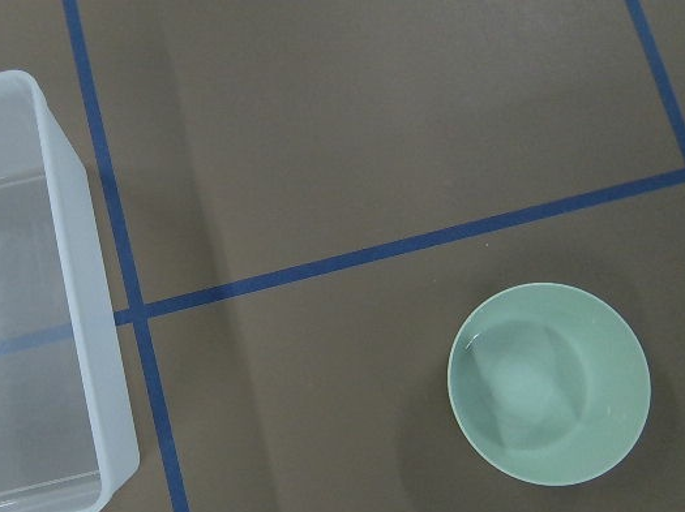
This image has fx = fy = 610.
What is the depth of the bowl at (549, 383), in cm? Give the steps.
Real span ≈ 12.0 cm
Edge pixels: (549, 283), (549, 486)
Span in the image = 486 - 283 = 203 px
Distance = focal length · real span / span in the image = 610 · 12.0 / 203 = 36.1 cm
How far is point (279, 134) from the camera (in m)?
0.43
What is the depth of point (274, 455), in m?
0.40
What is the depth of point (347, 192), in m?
0.42
